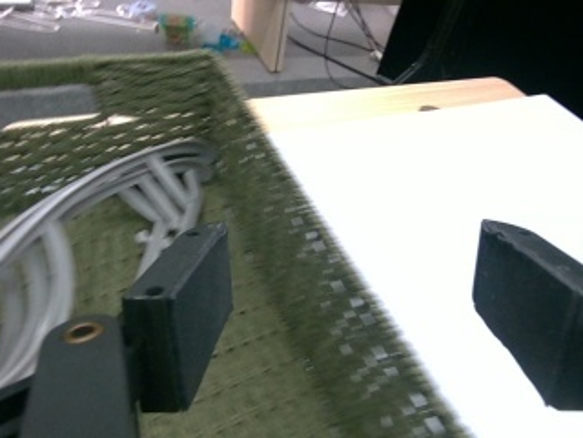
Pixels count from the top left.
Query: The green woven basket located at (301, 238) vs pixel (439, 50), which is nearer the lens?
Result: the green woven basket located at (301, 238)
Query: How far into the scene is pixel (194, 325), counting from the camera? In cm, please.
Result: roughly 8 cm
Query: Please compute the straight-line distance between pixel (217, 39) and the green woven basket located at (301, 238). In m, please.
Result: roughly 2.00 m
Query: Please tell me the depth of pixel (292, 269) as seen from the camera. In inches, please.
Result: roughly 10 in
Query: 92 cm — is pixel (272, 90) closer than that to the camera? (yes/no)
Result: no
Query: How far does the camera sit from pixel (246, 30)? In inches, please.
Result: roughly 78 in
